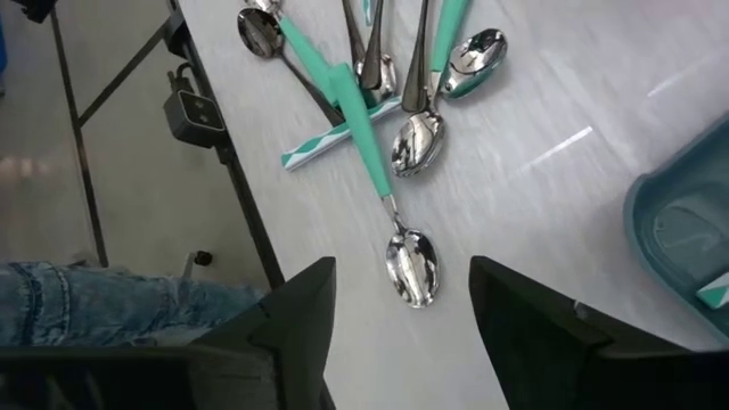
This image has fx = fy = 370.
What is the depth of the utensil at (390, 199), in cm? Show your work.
Actual size ≈ 19.1 cm
Edge pixels: (346, 65), (426, 305)
Apparent size = √((426 − 346)² + (305 − 65)²) = 253 px
Distance = focal length × actual size ÷ apparent size = 370 × 19.1 ÷ 253 = 27.9 cm
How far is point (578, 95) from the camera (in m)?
0.24
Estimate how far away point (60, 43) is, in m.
2.37
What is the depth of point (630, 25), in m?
0.23
